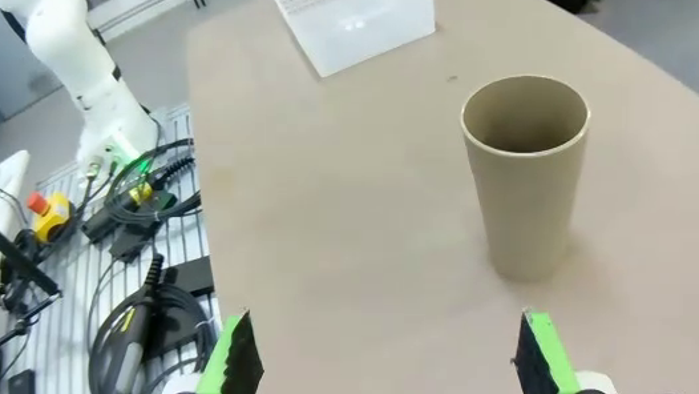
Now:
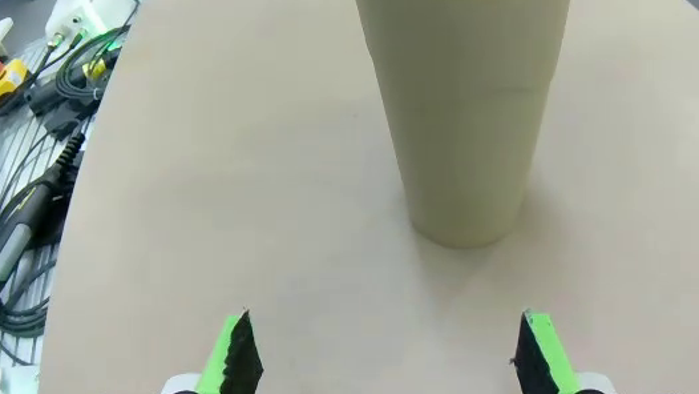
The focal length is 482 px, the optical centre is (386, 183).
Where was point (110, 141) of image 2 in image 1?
[235, 261]
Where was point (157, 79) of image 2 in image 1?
[251, 203]
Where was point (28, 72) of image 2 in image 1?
[71, 203]
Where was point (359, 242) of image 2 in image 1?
[470, 295]
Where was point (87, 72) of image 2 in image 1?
[135, 196]
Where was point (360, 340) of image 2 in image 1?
[492, 354]
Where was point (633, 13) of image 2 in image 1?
[601, 80]
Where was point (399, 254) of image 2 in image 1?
[498, 296]
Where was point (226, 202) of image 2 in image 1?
[363, 289]
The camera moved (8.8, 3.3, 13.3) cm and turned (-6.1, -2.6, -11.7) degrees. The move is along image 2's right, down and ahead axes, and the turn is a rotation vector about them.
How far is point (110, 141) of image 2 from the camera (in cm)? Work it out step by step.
In image 1: (235, 261)
Lens distortion: too large to triangulate
Estimated depth ≈ 35.9 cm
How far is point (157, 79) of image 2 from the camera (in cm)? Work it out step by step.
In image 1: (251, 203)
Lens distortion: too large to triangulate
Estimated depth ≈ 40.9 cm
